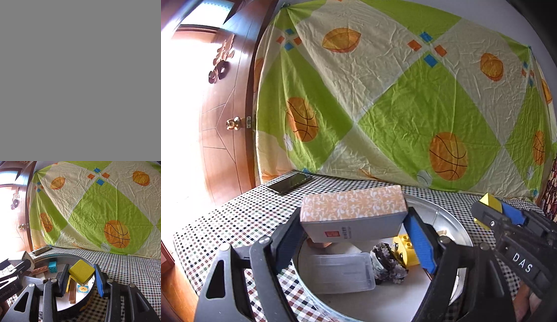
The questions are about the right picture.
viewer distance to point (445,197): 43.4 centimeters.
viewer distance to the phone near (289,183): 46.4 centimeters.
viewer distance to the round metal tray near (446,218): 24.0 centimeters.
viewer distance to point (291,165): 58.2 centimeters.
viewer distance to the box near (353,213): 9.8 centimeters.
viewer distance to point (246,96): 48.1 centimeters.
